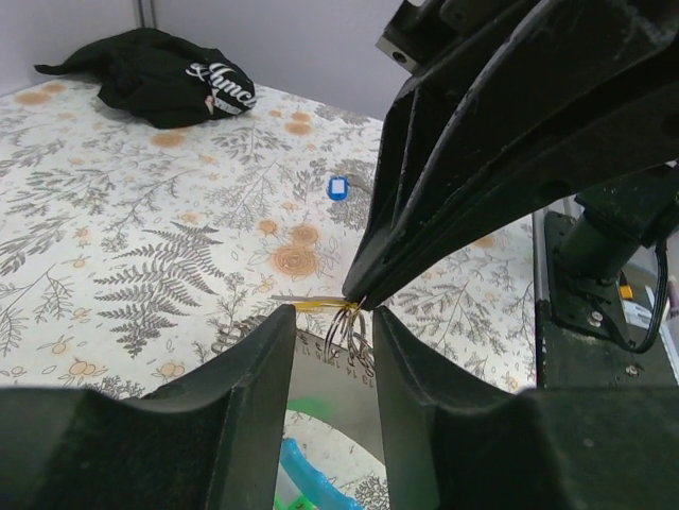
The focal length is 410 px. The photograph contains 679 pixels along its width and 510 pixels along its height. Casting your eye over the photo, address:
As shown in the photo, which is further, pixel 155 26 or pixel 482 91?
pixel 155 26

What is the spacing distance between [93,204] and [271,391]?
0.40 m

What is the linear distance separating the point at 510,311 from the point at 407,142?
303 millimetres

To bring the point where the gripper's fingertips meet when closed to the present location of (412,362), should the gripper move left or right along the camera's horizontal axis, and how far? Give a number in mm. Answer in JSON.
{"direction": "right", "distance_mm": 19}

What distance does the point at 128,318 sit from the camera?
1.051ft

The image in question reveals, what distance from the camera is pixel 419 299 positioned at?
0.39 meters

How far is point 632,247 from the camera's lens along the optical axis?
0.39 meters

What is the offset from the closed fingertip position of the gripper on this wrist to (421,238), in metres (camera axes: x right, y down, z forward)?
(0.029, -0.025, -0.018)

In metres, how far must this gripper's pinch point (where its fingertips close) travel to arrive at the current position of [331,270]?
0.25

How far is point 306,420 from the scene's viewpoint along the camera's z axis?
0.931 feet

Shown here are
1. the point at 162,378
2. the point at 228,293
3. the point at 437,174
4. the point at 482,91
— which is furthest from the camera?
the point at 228,293

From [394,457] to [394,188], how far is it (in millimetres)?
99

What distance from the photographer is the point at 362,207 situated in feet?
1.58

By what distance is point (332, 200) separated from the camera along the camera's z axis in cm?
48.3

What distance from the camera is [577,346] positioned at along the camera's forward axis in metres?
0.37

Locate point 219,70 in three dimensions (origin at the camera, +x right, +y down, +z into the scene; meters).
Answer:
(-0.168, -0.258, 0.558)

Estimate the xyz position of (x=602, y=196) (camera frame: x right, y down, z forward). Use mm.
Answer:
(238, -59, 373)

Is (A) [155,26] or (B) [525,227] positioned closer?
(B) [525,227]

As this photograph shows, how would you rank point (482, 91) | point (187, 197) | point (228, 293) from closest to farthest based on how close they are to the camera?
point (482, 91), point (228, 293), point (187, 197)

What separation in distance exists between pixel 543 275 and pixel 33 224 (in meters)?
0.51

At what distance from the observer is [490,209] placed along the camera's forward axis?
119 mm

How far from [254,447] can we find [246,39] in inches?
30.51

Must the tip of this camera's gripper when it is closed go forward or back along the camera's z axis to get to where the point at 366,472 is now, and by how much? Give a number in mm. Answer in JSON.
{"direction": "forward", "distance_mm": 115}

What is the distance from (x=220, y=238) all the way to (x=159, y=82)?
265 mm

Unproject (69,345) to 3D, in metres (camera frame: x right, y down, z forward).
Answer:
(-0.197, 0.062, 0.295)

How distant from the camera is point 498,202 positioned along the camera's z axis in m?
0.12

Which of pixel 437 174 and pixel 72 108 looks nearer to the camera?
pixel 437 174
